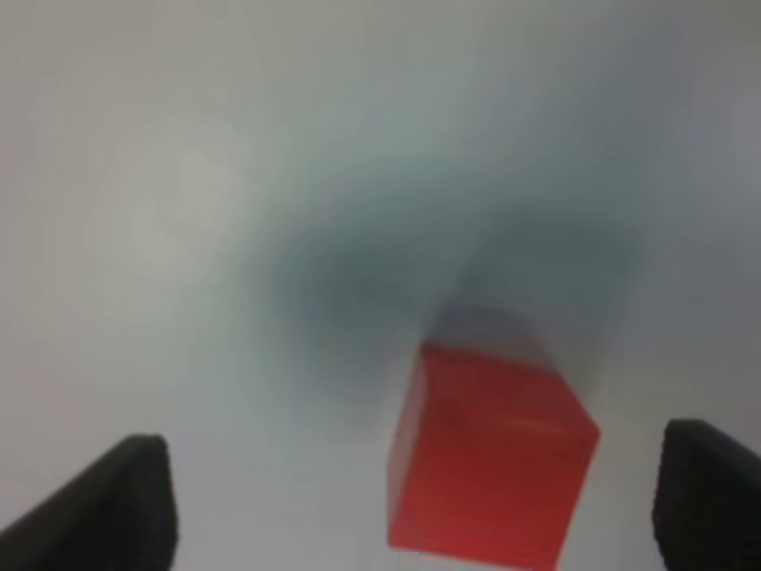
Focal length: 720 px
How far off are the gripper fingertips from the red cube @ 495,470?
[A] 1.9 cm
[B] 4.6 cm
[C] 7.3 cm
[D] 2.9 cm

[B] 4.6 cm

